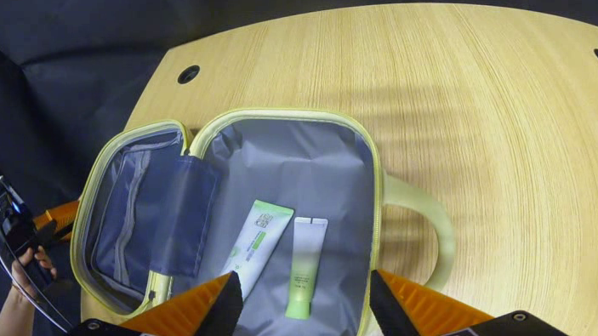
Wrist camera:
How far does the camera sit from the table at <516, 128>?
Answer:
About 26.3 cm
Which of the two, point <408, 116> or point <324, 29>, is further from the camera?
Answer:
Point <324, 29>
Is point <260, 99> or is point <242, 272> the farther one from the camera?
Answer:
Point <260, 99>
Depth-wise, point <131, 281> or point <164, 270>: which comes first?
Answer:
Point <164, 270>
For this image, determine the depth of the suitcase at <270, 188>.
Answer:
About 31.7 cm
